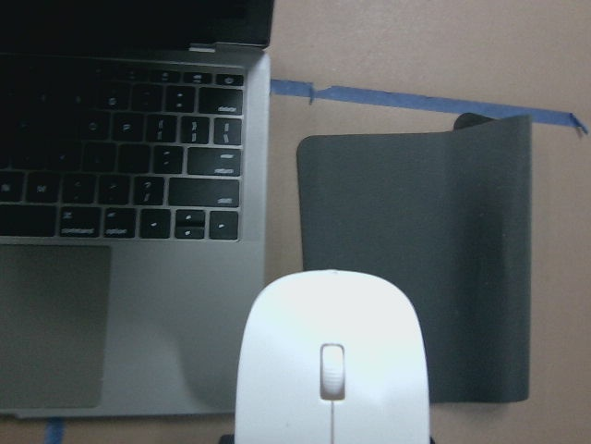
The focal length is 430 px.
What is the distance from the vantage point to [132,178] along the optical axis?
0.247 meters

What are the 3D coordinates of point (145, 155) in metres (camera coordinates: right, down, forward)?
(-0.087, -0.040, 0.249)

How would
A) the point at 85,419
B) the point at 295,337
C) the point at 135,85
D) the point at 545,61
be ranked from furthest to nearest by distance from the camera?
1. the point at 545,61
2. the point at 135,85
3. the point at 85,419
4. the point at 295,337

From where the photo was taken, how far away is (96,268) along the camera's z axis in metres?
0.238

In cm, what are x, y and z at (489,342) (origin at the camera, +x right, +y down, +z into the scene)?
(11.6, 7.1, 25.6)

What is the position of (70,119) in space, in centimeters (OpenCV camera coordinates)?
(-13.0, -6.0, 24.7)

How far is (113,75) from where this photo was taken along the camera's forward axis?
0.253 metres

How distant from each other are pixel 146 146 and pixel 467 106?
0.678ft

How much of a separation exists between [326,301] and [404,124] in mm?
183

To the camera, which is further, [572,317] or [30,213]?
[572,317]

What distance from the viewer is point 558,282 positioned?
275 mm

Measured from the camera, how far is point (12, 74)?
0.247 meters

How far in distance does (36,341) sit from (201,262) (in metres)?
0.096

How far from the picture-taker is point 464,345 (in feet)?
0.852

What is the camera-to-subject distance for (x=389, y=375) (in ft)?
0.400

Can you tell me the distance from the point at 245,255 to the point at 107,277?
0.077 meters

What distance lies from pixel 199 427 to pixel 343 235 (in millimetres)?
136

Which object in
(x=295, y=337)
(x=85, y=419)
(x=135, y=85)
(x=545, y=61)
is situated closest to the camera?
(x=295, y=337)

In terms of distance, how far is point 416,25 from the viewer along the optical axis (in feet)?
0.948

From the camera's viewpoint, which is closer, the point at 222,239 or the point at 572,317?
the point at 222,239

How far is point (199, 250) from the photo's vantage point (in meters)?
0.245

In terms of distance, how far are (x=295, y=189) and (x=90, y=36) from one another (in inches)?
5.86
